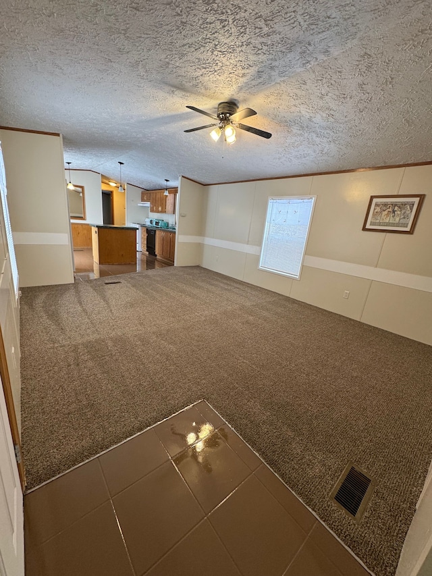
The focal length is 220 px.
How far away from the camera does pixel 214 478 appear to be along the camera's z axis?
1.26m

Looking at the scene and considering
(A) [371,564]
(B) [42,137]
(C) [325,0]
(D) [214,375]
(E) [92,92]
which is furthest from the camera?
(B) [42,137]

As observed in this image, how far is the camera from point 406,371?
8.02 feet

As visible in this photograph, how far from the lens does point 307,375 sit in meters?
2.20

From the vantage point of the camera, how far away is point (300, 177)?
4254mm

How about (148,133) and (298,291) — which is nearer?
(148,133)

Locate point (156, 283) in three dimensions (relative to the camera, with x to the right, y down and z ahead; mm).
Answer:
(-1250, -100, 4742)

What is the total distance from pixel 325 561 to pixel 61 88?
4224 millimetres

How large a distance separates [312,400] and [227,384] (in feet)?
2.41

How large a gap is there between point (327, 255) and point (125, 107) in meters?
3.74

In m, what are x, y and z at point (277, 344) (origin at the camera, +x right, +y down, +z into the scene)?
(0.74, 0.68, 2.73)

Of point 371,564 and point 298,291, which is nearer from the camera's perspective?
point 371,564

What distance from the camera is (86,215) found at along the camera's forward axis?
775cm

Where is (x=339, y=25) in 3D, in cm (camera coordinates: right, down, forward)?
(79, -168, 144)

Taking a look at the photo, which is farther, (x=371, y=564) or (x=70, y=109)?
(x=70, y=109)

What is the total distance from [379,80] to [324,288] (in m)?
2.90

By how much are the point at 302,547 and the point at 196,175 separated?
6.25 m

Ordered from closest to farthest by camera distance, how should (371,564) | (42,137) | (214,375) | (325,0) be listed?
(371,564) < (325,0) < (214,375) < (42,137)

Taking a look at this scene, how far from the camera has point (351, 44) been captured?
1.56 metres

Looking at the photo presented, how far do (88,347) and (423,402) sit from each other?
10.6 feet

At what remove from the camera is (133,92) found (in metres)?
2.45

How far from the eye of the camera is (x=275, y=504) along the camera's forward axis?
1.16m

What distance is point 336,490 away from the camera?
4.11ft
